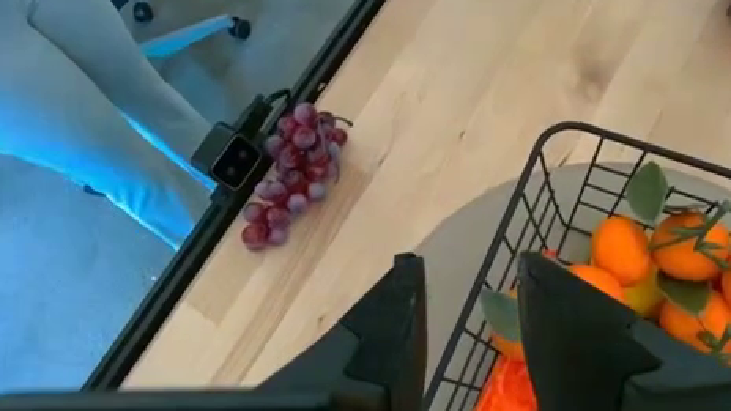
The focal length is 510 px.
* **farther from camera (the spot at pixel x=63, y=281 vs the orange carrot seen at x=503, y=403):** spot at pixel x=63, y=281
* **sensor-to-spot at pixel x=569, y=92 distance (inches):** 17.0
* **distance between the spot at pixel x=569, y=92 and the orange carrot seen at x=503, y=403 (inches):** 10.7
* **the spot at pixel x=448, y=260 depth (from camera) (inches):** 16.2
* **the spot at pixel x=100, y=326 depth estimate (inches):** 51.3
